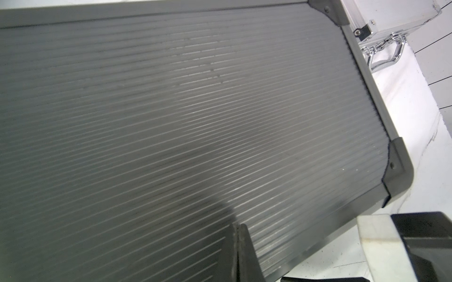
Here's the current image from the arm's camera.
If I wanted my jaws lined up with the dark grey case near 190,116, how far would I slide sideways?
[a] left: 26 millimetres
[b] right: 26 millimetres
[a]

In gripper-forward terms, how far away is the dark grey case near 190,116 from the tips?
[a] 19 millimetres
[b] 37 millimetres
[b]

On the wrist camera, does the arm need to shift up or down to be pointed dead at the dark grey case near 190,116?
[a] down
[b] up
[b]

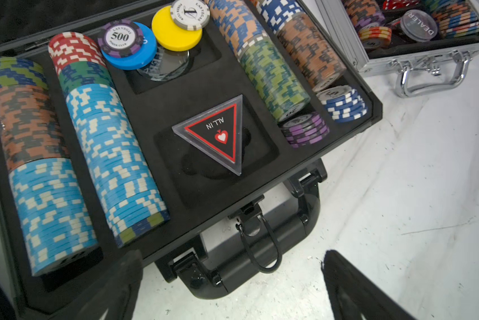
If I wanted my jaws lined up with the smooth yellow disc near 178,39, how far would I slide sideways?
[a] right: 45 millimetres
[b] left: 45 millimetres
[b]

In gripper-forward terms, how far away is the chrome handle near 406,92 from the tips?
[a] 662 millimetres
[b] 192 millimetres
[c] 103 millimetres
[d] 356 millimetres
[b]

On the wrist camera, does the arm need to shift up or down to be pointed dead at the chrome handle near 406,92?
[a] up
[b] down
[a]

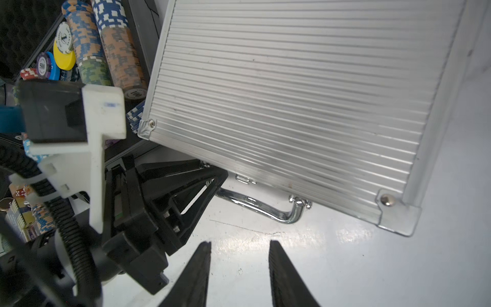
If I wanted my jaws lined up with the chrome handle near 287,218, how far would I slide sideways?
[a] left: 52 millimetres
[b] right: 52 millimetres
[b]

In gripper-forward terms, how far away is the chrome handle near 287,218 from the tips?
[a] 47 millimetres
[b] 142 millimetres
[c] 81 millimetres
[c]

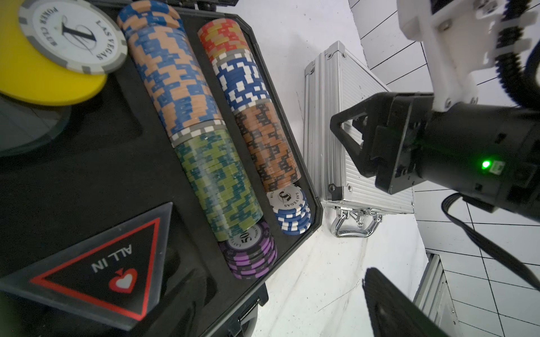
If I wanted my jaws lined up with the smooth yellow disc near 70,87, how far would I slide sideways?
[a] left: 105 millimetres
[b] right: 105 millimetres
[a]

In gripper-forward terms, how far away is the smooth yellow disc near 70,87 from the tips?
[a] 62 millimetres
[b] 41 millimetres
[b]

